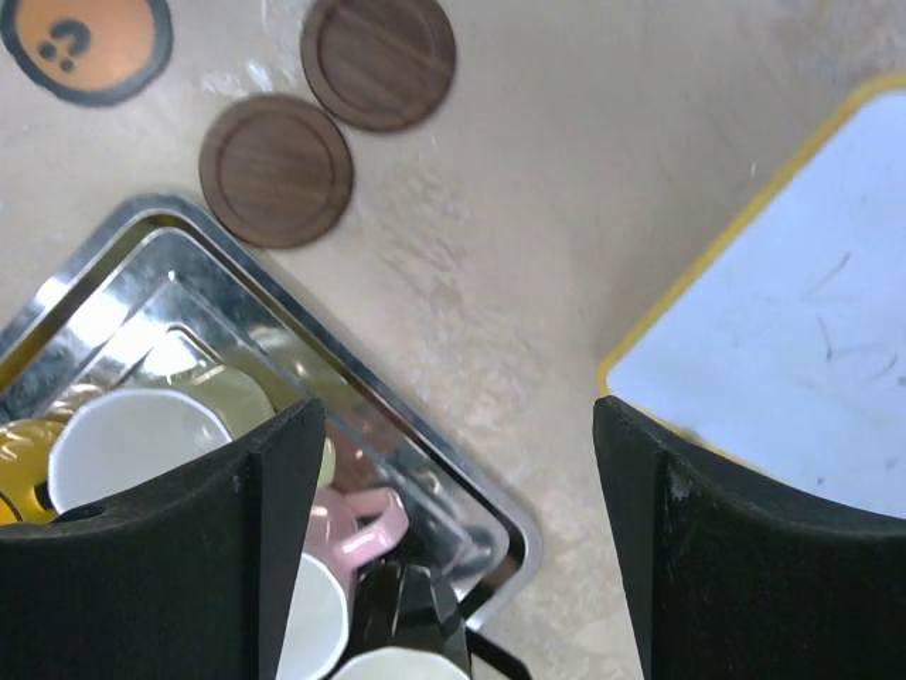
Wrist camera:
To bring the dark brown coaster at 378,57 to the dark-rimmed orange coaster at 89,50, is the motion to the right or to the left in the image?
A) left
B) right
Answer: A
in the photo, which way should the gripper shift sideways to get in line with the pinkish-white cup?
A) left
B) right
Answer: A
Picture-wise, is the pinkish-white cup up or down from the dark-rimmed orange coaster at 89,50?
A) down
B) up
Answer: A
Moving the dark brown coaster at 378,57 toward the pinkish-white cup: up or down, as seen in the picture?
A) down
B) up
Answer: A
